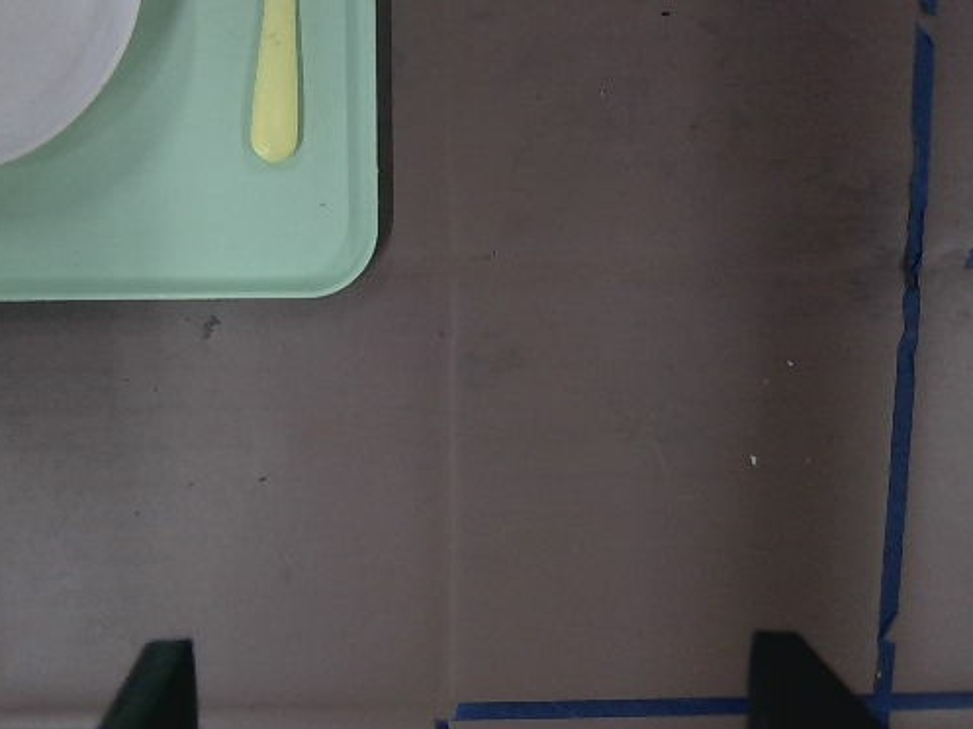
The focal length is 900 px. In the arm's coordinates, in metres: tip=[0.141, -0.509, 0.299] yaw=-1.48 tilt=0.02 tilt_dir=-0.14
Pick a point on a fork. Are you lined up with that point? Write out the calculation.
Fork: at (280, 16)
Spot straight below the gripper: (423, 400)
Offset right in the image ≈ -0.066 m
Offset up in the image ≈ 0.187 m
Image right, in the arm's axes = (cos(yaw), sin(yaw)) = (cos(-1.48), sin(-1.48)) = (0.091, -0.996)
Image up, in the arm's axes = (-sin(yaw), cos(yaw)) = (0.996, 0.091)
Move = offset right × image right + offset up × image up = -0.066 × (0.091, -0.996) + 0.187 × (0.996, 0.091) = (0.180, 0.083) m
Target = tip + move = (0.141, -0.509) + (0.180, 0.083) = (0.321, -0.426) m
Length of the move = √(0.180² + 0.083²) = 0.198 m
Lined up (within 0.02 m)? 0.198 ≥ 0.02, so no
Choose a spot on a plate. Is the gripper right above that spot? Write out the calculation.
Plate: at (4, 36)
Spot straight below the gripper: (423, 400)
Offset right in the image ≈ -0.198 m
Offset up in the image ≈ 0.180 m
Image right, in the arm's axes = (cos(yaw), sin(yaw)) = (cos(-1.48), sin(-1.48)) = (0.091, -0.996)
Image up, in the arm's axes = (-sin(yaw), cos(yaw)) = (0.996, 0.091)
Move = offset right × image right + offset up × image up = -0.198 × (0.091, -0.996) + 0.180 × (0.996, 0.091) = (0.161, 0.214) m
Target = tip + move = (0.141, -0.509) + (0.161, 0.214) = (0.302, -0.295) m
Length of the move = √(0.161² + 0.214²) = 0.268 m
Lined up (within 0.02 m)? 0.268 ≥ 0.02, so no
